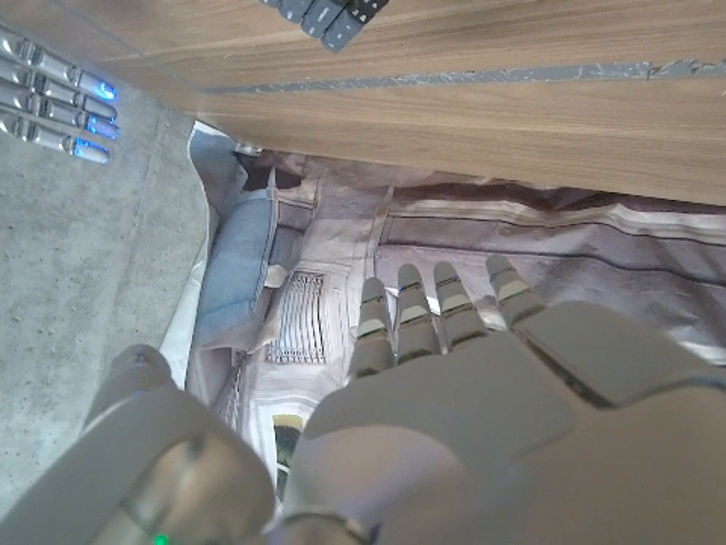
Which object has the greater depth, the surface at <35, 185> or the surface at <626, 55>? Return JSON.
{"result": "surface at <35, 185>"}
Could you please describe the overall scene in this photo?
Silvery robotic hands are seen from above, near a wood-grain surface with part of a dark keyboard on it. Below the surface hangs a wrinkled printed sheet in greyish, mauve and blue tones, and a grey concrete-like floor is visible on the left. One robotic hand at the upper left has glowing blue fingertips.
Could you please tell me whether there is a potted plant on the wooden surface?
No, there is no potted plant visible on the wooden surface.
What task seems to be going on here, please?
No clear task is under way, as the robotic hand in front is simply held open near the printed sheet without visibly gripping anything.
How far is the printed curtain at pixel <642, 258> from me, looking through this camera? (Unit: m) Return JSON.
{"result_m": 0.439}
